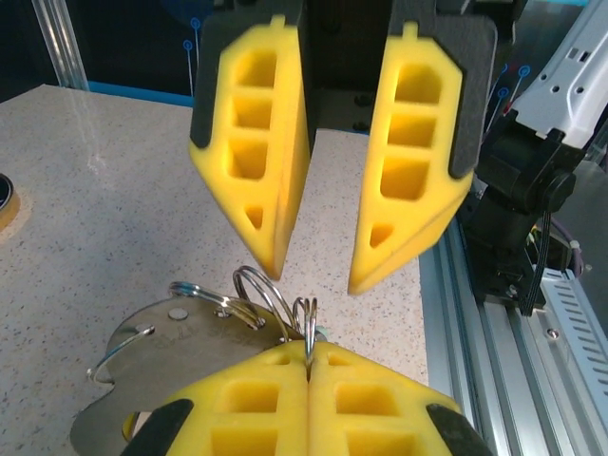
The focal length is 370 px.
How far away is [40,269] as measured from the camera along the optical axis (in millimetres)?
358

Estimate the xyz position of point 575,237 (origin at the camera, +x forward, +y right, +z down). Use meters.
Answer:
(0.475, 0.352, 0.012)

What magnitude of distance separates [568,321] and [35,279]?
1.702ft

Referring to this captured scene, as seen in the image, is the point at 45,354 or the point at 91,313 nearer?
the point at 45,354

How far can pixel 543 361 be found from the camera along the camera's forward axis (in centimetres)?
32.5

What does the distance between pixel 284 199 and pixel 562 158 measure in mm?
344

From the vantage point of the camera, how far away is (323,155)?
58.3 cm

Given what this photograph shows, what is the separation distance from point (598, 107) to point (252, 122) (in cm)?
35.0

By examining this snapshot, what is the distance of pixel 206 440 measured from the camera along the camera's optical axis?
5.7 cm

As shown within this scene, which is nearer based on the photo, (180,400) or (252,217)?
(180,400)

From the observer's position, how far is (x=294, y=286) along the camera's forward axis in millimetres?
369

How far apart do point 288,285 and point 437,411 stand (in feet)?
1.024

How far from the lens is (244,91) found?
93 mm

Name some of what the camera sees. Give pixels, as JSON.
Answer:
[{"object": "keyring", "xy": [309, 322]}, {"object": "flat metal tag", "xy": [181, 332]}]

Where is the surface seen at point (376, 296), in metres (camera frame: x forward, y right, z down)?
(0.366, 0.072, 0.069)

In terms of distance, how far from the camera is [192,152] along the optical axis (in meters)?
0.095

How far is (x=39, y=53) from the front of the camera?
68.6 centimetres

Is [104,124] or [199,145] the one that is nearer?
[199,145]
